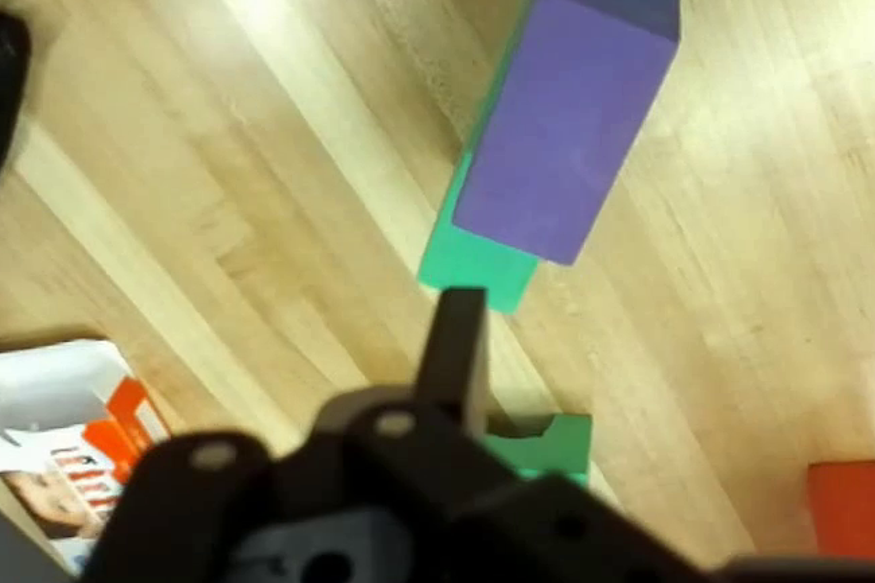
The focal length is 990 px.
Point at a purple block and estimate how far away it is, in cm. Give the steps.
Location: (588, 63)
Edge pixels: (503, 81), (637, 132)
Size in the image = sqrt((637 - 503)^2 + (132 - 81)^2) = 143 px
Physical size: about 3.7 cm
Depth = focal length * physical size / size in the image = 990 * 3.7 / 143 = 25.6 cm
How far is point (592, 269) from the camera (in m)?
0.426
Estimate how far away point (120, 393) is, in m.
0.471
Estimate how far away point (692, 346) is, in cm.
44.4
